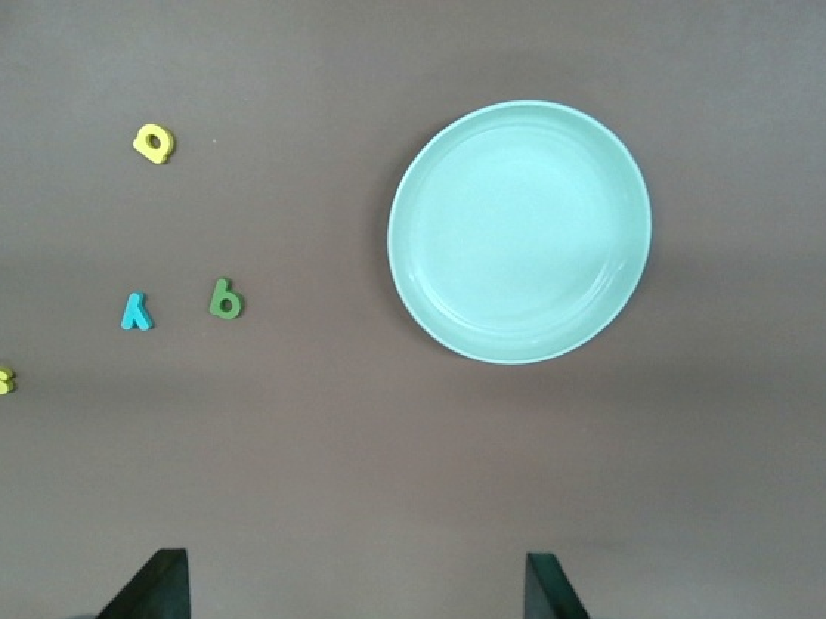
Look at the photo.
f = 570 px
I'd like to know the width of the empty green plate. In inches, please.
My estimate is 7.9 inches.

From where this photo was taken, how far away is the empty green plate? In inches, please.
I'd estimate 17.8 inches.

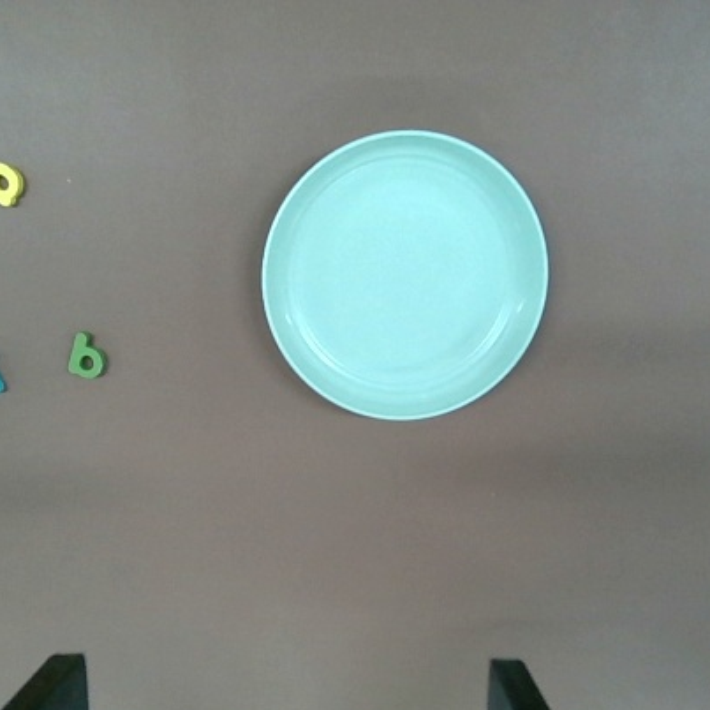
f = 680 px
I'd like to know the width of the green plate. In inches, please.
My estimate is 7.8 inches.

From where this photo was taken, how far away is the dark green looped letter? In inches, please.
I'd estimate 20.3 inches.

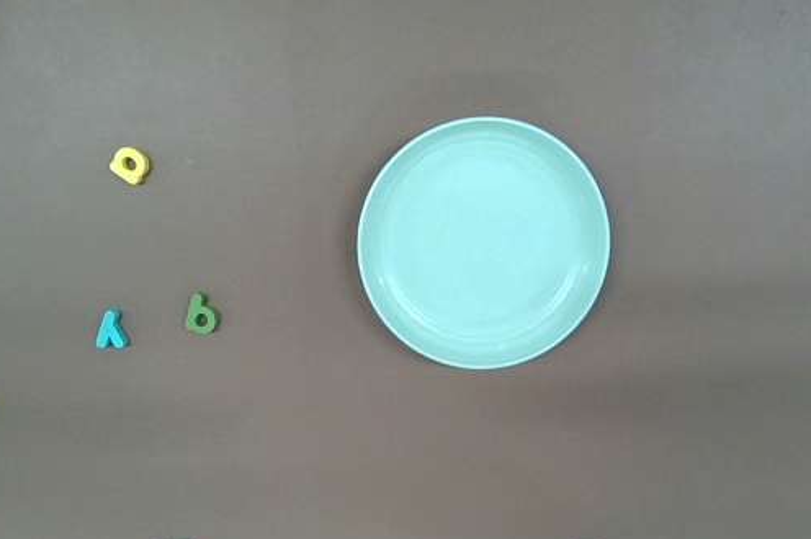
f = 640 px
From where this photo was taken, how far away is the green plate? In inches, please.
I'd estimate 20.4 inches.

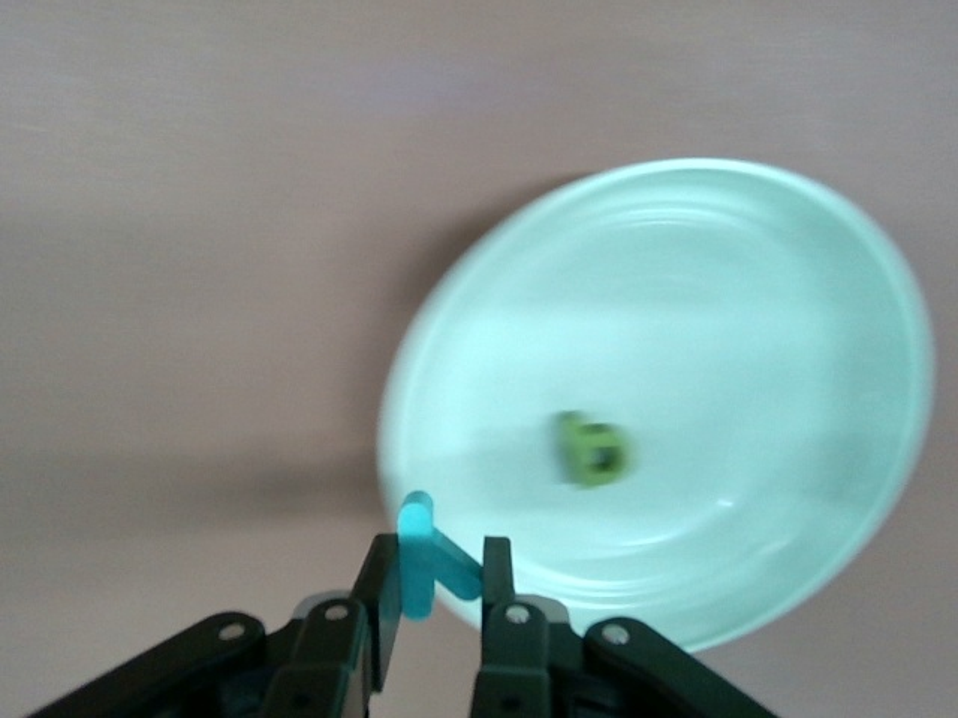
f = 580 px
From where this photo was taken, how far away is the green plate? In inches, please.
I'd estimate 8.3 inches.

